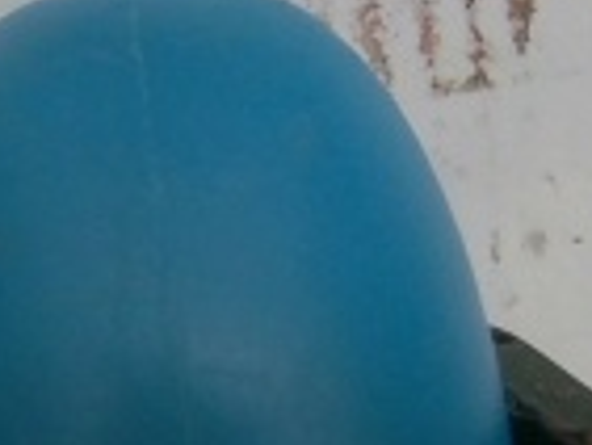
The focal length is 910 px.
Compare the depth of pixel column 409, row 73 and pixel column 111, row 249; which is closer to the camera? Answer: pixel column 111, row 249
Compare the depth of pixel column 396, row 39 and pixel column 157, row 413; which is closer to the camera? Answer: pixel column 157, row 413
Compare the depth of pixel column 60, row 249 and pixel column 459, row 195; which is closer to the camera? Answer: pixel column 60, row 249
Estimate depth: pixel column 552, row 123. Answer: around 25.7 cm
How far is pixel column 60, row 249 away from pixel column 409, row 73? Answer: around 17.6 cm
